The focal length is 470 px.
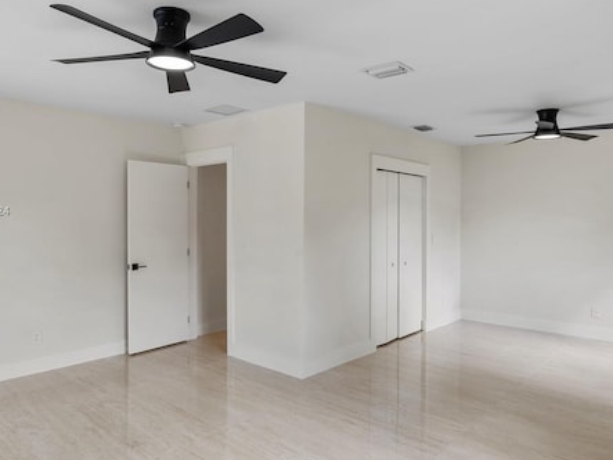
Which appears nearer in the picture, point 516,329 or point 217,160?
point 217,160

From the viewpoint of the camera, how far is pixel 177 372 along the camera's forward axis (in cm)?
440

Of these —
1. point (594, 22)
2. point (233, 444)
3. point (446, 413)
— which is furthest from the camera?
point (446, 413)

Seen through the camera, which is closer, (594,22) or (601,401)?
(594,22)

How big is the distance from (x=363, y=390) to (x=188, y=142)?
331 cm

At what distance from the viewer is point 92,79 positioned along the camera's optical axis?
11.3ft

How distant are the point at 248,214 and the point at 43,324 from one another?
221 centimetres

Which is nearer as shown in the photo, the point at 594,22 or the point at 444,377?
the point at 594,22

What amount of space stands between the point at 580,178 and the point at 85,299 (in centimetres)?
593

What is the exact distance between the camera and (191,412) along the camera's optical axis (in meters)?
3.52

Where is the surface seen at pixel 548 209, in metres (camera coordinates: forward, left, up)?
(6.26, -3.10, 0.27)

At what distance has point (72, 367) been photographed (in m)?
4.42

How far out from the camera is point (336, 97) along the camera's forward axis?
4.11m

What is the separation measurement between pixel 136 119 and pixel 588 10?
13.6 feet

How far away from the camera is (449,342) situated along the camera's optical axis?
5710 mm

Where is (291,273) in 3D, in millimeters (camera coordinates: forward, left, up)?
(4382, 150, -401)

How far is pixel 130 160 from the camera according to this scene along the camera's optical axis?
16.2ft

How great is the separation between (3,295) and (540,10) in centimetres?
453

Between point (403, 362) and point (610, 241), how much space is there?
305 centimetres

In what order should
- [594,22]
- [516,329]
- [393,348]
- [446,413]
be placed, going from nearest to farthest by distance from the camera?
1. [594,22]
2. [446,413]
3. [393,348]
4. [516,329]

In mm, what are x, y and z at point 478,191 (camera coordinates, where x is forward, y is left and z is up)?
(6845, -2426, 552)

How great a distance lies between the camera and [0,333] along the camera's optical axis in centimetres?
402

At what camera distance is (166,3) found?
7.28ft
